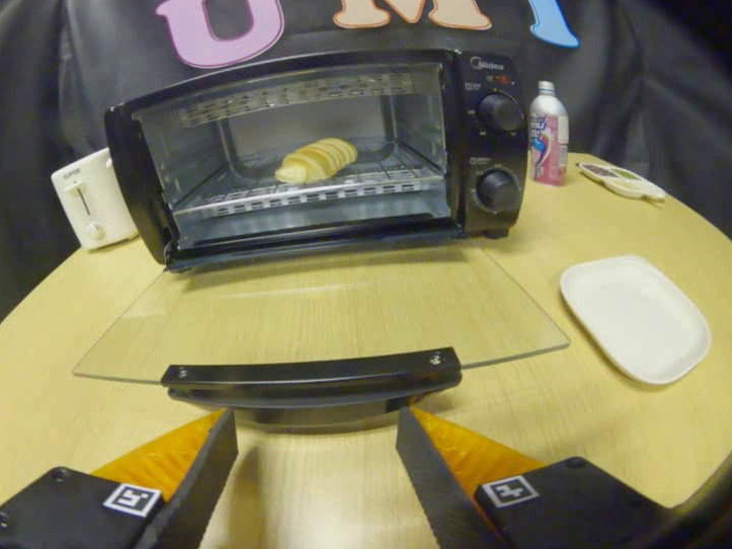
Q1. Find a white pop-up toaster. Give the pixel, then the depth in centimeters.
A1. (94, 199), 33.2 cm

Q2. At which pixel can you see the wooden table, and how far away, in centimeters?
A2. (329, 507), 11.1 cm

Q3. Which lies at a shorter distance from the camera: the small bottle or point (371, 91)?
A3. point (371, 91)

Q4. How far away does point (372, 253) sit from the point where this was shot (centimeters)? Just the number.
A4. 30.5

